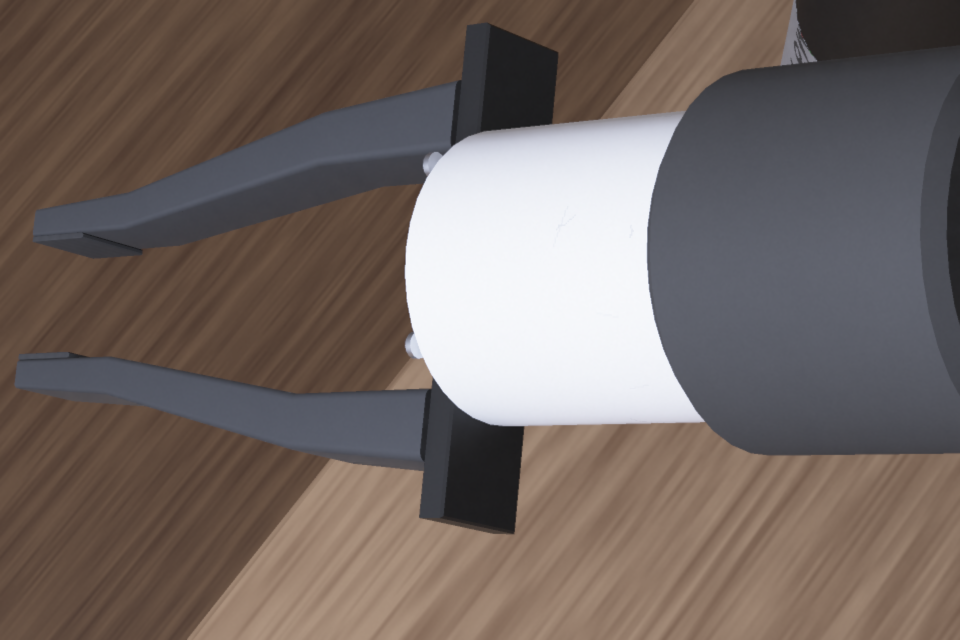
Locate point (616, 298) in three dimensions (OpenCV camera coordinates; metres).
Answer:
(0.024, -0.004, 0.518)

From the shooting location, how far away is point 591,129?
541 mm

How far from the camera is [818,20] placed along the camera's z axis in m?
0.767

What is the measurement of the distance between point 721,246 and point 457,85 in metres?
0.094

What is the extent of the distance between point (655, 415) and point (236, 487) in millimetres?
1010

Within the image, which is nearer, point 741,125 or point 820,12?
point 741,125

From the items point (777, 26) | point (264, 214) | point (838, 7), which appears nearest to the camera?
point (264, 214)

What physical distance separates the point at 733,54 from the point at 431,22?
73.3cm

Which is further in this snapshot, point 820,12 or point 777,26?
point 777,26

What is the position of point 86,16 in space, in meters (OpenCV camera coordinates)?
(-0.215, -0.166, 1.634)

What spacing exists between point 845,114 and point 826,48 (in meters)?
0.287

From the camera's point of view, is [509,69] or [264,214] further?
[264,214]

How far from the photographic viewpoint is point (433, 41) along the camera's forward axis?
1629mm

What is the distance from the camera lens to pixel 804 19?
779mm

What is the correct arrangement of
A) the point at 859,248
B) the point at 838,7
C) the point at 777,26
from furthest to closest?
the point at 777,26, the point at 838,7, the point at 859,248

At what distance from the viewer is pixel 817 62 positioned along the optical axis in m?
0.515

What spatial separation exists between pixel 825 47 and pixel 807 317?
0.972ft

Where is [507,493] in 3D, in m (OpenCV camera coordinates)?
(0.005, 0.033, 0.569)

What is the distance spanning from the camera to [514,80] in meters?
0.575

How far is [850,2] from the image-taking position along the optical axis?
2.466 feet

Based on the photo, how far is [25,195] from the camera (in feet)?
5.228

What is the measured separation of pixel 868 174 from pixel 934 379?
34mm

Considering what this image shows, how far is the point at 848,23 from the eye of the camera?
75.6 centimetres
